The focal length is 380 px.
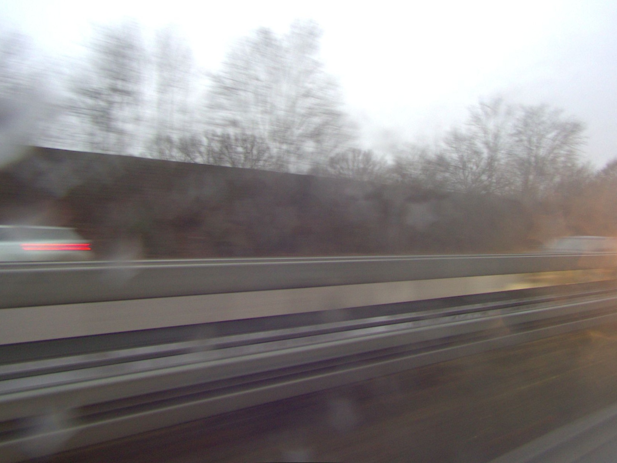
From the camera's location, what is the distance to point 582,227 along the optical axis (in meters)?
45.3

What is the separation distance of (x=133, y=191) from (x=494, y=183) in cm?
2873

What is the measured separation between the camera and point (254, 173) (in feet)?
69.0

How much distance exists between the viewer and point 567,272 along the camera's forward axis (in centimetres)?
529

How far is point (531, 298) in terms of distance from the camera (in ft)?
15.7

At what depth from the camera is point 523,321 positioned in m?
3.94

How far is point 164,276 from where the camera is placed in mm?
2209

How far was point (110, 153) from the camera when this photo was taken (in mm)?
21015

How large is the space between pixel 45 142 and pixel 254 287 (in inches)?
852

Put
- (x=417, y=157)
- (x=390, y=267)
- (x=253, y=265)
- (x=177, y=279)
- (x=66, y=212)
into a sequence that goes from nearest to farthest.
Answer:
(x=177, y=279) < (x=253, y=265) < (x=390, y=267) < (x=66, y=212) < (x=417, y=157)

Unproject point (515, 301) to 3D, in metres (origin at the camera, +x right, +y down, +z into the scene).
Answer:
(2.43, 0.79, 4.51)

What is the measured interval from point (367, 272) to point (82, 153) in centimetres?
2213

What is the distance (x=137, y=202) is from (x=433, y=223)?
20.4 metres

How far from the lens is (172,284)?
2183 mm

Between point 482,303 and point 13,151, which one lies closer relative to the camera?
point 482,303

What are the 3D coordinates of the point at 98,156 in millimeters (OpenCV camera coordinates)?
(-10692, -3687, 19181)

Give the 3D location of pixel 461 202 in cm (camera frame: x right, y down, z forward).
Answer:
(1312, -235, 3278)

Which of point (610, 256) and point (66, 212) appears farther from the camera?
point (66, 212)

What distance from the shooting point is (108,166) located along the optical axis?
19.5 meters

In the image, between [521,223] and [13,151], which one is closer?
[13,151]

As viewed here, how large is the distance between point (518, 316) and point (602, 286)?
3.66 meters

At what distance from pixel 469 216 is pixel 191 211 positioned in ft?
76.4

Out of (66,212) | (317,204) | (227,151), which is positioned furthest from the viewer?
(317,204)
